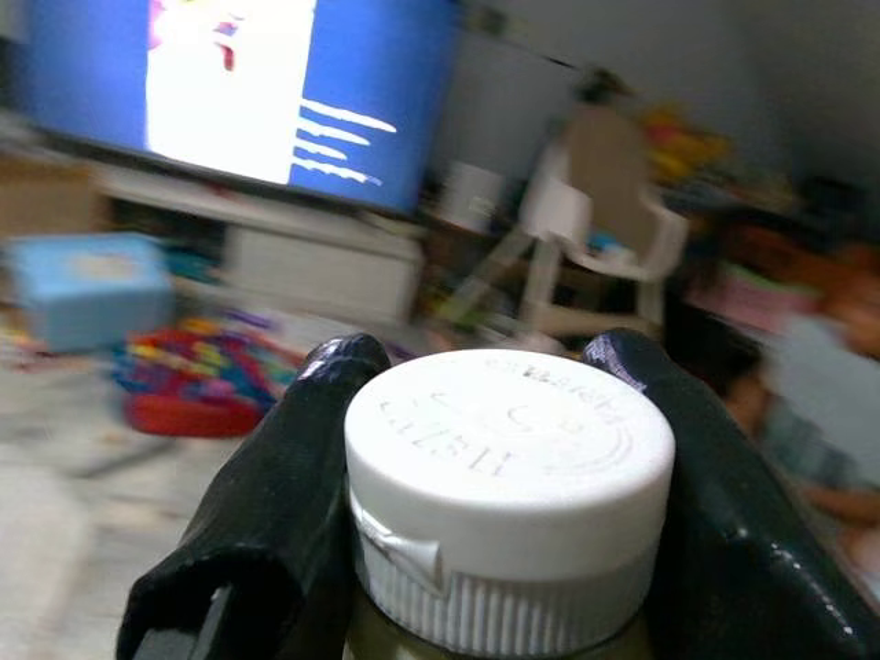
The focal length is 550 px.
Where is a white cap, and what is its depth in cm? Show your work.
Location: (509, 470)
Edges: (352, 503), (664, 503)
Apparent size = 664 - 352 = 312 px
Real size ~ 3.3 cm
Depth = focal length * real size / apparent size = 550 * 3.3 / 312 = 5.8 cm
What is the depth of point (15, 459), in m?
0.97
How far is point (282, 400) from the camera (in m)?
0.07
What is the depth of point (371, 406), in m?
0.06
